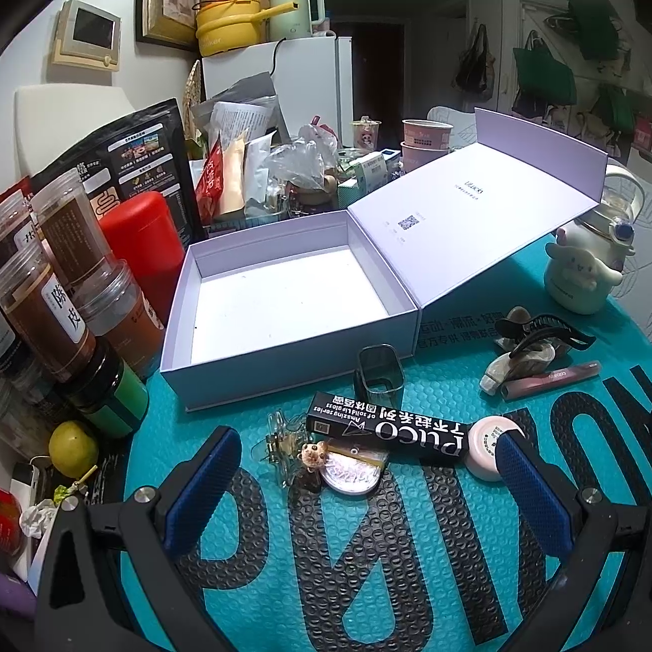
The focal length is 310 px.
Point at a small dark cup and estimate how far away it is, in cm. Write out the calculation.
Location: (379, 376)
Opposite edges: (376, 404), (383, 344)
Apparent span = √((383 − 376)² + (404 − 344)²) = 60 px
Real span ≈ 4.8 cm
Distance from the camera = focal length × real span / apparent span = 310 × 4.8 / 60 = 24.8 cm
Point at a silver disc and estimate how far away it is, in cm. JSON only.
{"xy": [353, 473], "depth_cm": 20.2}
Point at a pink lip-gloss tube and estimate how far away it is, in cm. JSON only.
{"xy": [552, 379], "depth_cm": 25.1}
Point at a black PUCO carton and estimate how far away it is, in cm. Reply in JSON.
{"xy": [386, 427], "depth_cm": 20.7}
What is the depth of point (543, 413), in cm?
24.1
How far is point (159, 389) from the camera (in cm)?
26.2
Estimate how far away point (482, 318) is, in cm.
32.8
